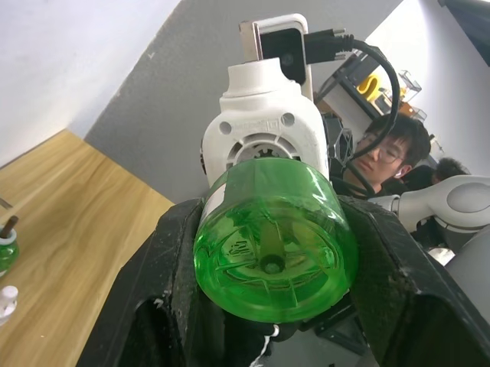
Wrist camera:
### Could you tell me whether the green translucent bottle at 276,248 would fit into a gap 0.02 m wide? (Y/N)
N

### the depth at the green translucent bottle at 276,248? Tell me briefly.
In camera coordinates, the green translucent bottle at 276,248 has a depth of 7.9 cm.

